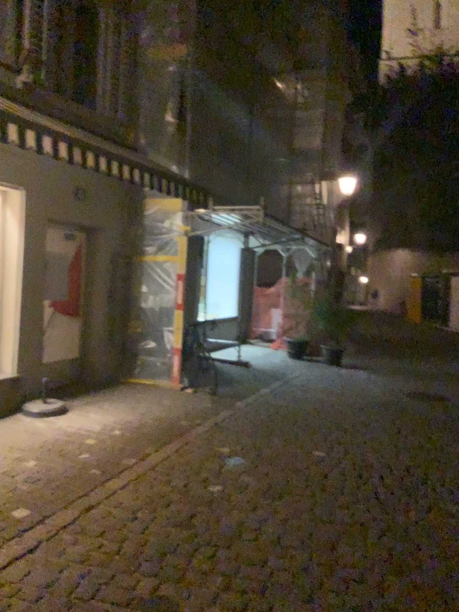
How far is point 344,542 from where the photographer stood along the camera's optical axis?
3150 mm

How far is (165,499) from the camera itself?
3.66 m

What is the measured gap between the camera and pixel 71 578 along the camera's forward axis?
107 inches

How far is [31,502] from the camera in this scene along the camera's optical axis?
3.50m

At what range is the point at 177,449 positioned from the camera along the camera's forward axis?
4.70 metres

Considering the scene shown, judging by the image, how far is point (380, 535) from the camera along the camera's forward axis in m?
3.26

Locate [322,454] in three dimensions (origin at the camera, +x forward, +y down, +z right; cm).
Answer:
(472, 142, 86)

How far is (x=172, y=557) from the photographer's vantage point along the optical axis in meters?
2.94

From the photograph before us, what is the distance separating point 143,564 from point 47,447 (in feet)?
6.62

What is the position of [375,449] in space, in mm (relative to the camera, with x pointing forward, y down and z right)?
(4820, 1408, 1376)

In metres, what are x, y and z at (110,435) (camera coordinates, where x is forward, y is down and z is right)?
(4.97, 1.31, -1.15)

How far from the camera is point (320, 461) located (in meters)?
4.55

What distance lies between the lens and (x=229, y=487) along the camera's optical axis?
392 cm

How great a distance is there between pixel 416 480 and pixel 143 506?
218cm
